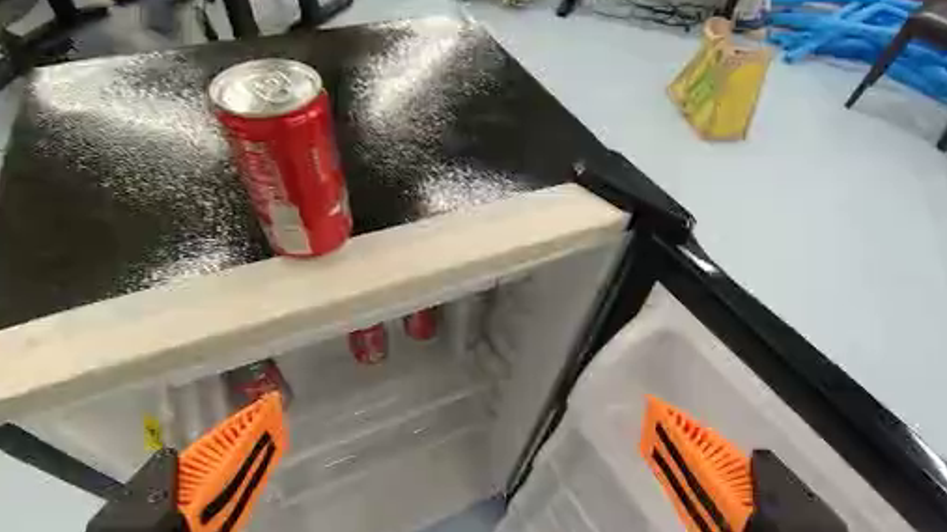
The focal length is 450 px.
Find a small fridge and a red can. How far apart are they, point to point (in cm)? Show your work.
Small fridge: pixel (297, 280), depth: about 28.3 cm
Red can: pixel (292, 172), depth: about 24.6 cm
Difference across the image: about 5.8 cm
Depth difference = 28.3 - 24.6 = 3.7 cm
Distance = sqrt(difference across the image^2 + depth difference^2) = sqrt(5.8^2 + 3.7^2) = 6.9 cm
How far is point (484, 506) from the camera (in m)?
0.960
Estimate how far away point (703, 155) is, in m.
1.831
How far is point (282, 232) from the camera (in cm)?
27.4
